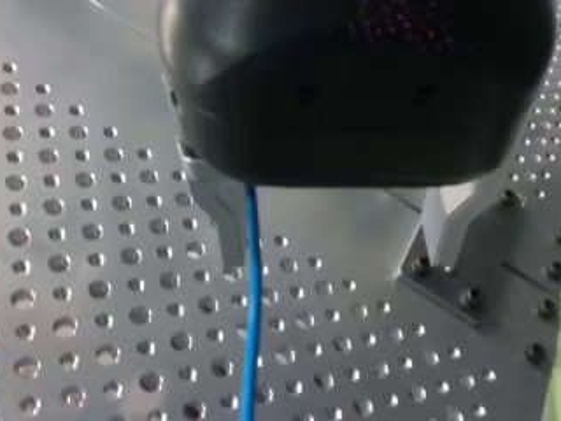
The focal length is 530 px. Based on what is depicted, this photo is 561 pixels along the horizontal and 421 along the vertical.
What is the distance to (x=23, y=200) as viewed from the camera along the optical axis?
0.234 m

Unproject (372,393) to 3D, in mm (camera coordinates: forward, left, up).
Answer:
(231, -40, -80)

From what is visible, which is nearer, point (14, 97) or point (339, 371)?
point (339, 371)

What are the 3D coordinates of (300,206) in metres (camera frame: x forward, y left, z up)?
(0.276, -0.010, 0.002)

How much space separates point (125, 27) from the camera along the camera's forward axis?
31.1 centimetres

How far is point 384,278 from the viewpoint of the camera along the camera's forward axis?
266 mm

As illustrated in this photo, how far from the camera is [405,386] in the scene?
0.237 m

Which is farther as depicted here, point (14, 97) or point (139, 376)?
point (14, 97)

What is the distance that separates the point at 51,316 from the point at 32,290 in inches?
0.54

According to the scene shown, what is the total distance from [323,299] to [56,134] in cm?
14.8

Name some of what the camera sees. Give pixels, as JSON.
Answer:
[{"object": "blue cable", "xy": [251, 316]}]

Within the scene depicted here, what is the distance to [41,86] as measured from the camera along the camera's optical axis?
0.891ft

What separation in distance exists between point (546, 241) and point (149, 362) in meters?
0.238

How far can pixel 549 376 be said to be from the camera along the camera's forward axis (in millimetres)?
262

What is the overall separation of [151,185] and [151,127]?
0.119 feet

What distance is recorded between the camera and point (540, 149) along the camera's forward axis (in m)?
0.362

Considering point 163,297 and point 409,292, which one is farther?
point 409,292

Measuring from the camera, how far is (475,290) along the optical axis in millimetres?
270
